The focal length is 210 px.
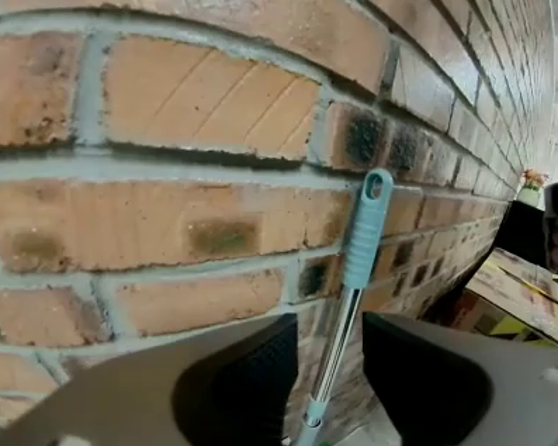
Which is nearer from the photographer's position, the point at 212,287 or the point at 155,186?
the point at 155,186

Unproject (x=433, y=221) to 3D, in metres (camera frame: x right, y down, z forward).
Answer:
(0.216, 0.000, 0.247)

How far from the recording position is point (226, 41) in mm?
84

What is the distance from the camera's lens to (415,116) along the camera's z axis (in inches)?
5.93

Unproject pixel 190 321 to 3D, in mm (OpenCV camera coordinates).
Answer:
(-65, 69, 146)

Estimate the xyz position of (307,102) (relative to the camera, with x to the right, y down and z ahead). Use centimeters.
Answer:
(1.4, -7.1, 11.3)

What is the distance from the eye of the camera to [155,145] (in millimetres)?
96

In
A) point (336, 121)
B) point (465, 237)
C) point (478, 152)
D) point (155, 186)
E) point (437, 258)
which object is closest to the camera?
point (155, 186)

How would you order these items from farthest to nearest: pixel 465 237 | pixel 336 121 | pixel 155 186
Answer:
pixel 465 237 > pixel 336 121 > pixel 155 186

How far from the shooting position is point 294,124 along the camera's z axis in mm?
117

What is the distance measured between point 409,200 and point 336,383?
363 mm

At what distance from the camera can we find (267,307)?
17.1 centimetres

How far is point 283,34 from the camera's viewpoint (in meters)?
0.090

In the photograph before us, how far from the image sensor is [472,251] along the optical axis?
0.472 metres

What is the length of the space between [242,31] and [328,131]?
0.076m

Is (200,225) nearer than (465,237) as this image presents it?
Yes

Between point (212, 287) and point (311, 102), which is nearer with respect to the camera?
point (311, 102)

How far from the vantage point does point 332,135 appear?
0.129 m

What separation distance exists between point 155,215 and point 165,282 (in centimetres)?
4.3

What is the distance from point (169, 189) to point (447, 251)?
453mm

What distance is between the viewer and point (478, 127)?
21.2 cm

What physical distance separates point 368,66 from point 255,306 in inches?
7.70

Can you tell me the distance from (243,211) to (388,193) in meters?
0.108
